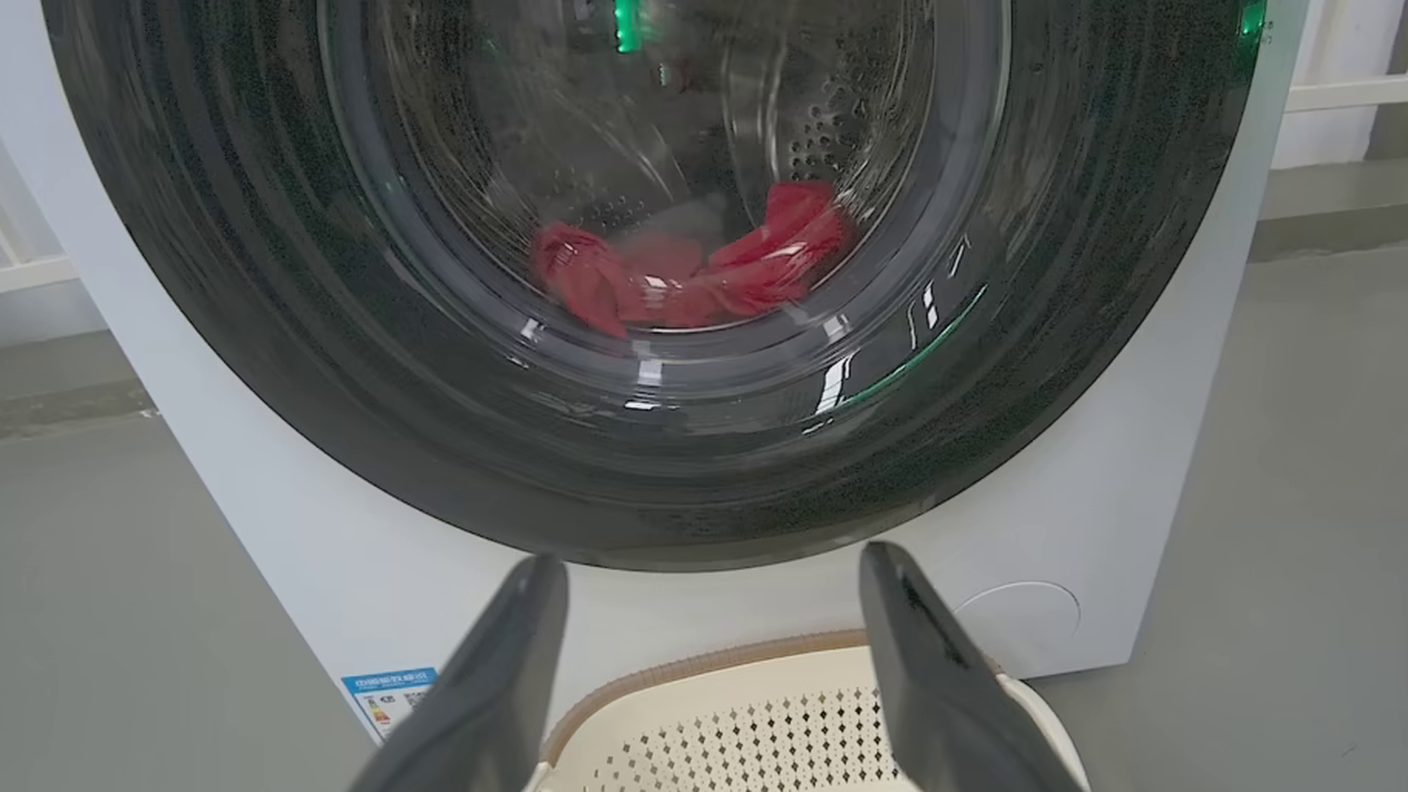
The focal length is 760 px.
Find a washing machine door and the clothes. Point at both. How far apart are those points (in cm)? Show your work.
Washing machine door: at (258, 362), depth ≈ 31.0 cm
Clothes: at (690, 275), depth ≈ 43.6 cm
Offset across the image ≈ 18.4 cm
Depth offset = 43.6 − 31.0 = 12.6 cm
Straight-line distance = √(offset across the image² + depth offset²) = √(18.4² + 12.6²) = 22.3 cm
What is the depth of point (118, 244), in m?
0.31
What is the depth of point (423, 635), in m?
0.47
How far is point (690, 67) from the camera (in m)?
0.37
